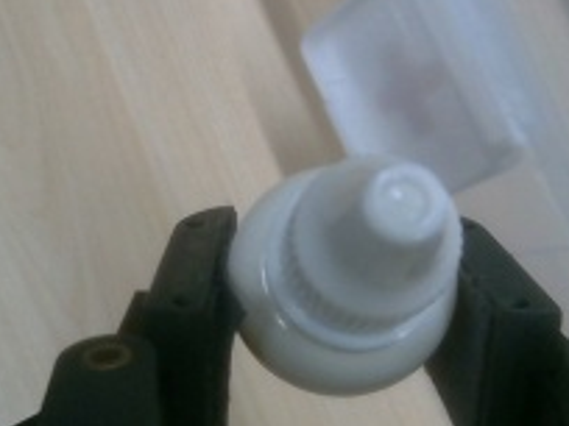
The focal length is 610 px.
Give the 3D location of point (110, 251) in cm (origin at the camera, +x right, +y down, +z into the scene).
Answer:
(-7.0, 1.6, 24.0)

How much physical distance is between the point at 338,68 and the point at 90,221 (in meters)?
0.12

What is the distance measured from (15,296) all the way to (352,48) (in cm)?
15.9

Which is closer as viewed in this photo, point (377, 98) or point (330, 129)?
point (377, 98)

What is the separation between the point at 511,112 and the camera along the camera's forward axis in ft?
0.50

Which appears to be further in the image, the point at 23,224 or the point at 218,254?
the point at 23,224

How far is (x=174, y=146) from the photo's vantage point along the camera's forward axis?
0.810ft

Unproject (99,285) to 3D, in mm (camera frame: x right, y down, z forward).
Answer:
(-74, 29, 238)

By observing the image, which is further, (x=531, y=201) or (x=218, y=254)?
(x=531, y=201)

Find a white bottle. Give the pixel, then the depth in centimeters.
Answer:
(352,285), 7.5 centimeters

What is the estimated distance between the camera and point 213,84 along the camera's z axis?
0.823 feet

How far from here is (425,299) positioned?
0.08m

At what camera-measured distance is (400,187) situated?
7.0cm

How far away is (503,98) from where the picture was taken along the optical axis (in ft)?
0.50

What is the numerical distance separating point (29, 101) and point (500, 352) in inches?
8.83

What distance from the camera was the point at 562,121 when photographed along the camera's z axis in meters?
0.26

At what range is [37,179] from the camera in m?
0.24

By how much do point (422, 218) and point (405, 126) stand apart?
0.12 m
